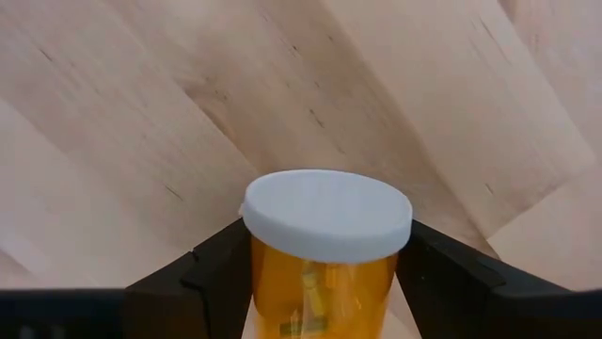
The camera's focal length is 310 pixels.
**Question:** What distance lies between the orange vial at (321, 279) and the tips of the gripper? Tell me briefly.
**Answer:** roughly 0.037 meters

